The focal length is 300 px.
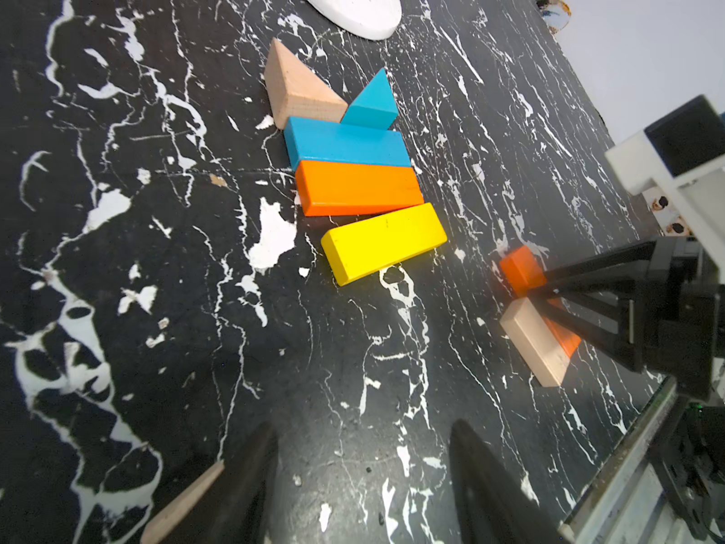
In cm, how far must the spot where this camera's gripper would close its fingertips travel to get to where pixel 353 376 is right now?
7.3

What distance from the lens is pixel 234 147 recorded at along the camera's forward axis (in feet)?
0.586

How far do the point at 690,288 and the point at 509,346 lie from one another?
0.352ft

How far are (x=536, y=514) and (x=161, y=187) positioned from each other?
18.4 cm

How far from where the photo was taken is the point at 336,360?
6.59 inches

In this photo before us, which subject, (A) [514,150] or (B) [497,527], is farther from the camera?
(A) [514,150]

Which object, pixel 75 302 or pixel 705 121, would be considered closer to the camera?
pixel 75 302

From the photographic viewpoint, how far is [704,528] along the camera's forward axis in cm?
26.3

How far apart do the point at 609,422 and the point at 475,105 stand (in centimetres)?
31.5

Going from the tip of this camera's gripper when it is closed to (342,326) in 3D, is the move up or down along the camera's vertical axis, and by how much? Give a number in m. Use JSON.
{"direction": "up", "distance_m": 0.019}

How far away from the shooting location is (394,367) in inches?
7.21

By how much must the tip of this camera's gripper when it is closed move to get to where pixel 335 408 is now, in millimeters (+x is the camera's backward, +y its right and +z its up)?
(-63, -15, -18)

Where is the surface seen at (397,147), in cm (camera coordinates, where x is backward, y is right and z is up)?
(-22.5, 2.6, 8.7)

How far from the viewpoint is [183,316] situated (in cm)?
14.0

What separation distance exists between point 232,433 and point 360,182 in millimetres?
147

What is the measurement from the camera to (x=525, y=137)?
36.5 cm

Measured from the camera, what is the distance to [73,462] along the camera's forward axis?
110 millimetres

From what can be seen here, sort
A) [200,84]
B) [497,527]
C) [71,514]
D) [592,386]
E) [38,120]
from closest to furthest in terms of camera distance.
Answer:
[497,527] < [71,514] < [38,120] < [200,84] < [592,386]

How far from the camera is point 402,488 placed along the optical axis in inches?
6.42

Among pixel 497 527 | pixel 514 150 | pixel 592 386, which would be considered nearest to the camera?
pixel 497 527

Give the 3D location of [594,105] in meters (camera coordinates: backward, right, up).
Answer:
(-0.569, 0.443, 0.298)

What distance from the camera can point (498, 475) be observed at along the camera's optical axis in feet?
0.238

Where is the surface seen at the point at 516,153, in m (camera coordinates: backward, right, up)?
(-0.342, 0.175, 0.127)

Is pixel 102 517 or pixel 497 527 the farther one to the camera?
pixel 102 517

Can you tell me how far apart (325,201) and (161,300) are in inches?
3.75

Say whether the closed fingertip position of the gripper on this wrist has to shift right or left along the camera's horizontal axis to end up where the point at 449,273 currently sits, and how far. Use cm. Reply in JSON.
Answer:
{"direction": "right", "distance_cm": 6.5}

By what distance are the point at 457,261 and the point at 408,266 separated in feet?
0.162
